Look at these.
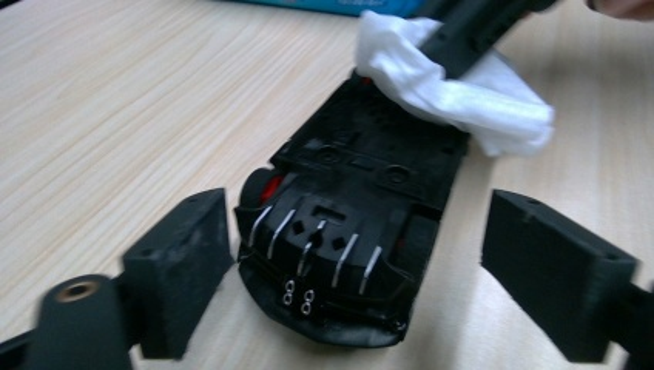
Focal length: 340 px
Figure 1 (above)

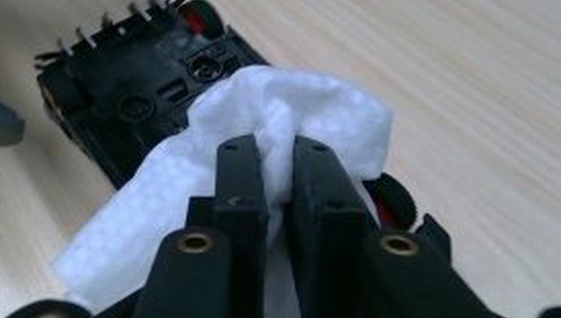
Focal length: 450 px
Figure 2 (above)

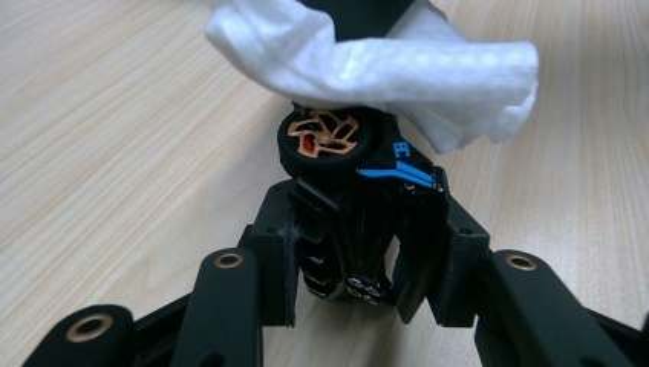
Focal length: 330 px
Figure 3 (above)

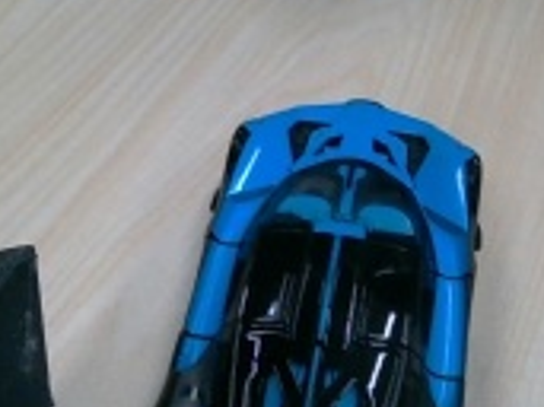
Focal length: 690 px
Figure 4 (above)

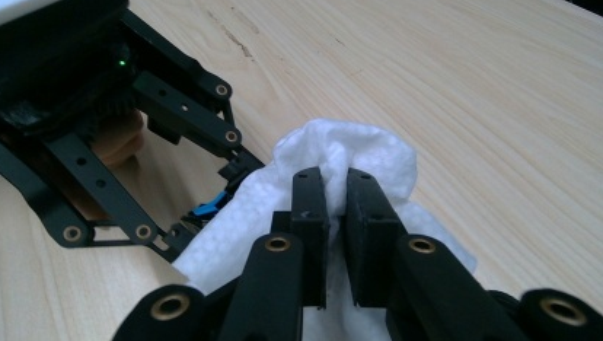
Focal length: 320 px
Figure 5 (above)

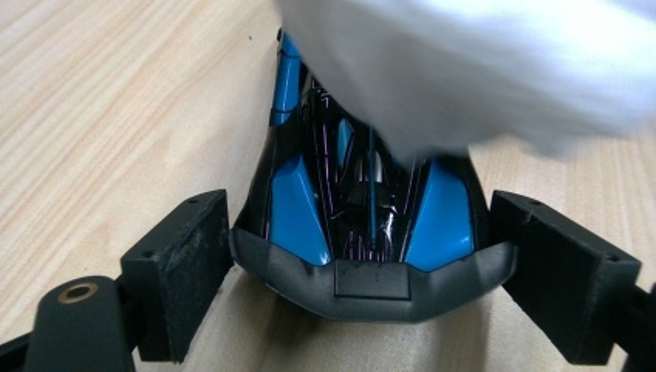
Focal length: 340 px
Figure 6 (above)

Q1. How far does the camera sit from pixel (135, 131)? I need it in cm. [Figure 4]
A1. 22.5

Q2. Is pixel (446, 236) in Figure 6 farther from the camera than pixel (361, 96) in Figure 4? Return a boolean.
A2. False

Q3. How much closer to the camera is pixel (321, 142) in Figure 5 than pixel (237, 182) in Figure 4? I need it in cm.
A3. 8.7

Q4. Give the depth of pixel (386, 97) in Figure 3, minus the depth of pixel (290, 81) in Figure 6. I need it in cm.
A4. -2.5

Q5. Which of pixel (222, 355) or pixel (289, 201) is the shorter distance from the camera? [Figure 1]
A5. pixel (289, 201)

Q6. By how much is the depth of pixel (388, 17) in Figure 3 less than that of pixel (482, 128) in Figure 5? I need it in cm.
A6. 15.5

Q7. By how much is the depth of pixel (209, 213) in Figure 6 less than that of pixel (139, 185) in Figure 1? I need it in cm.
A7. 9.5

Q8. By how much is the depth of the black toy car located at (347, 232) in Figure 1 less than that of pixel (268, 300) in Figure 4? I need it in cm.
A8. 5.7

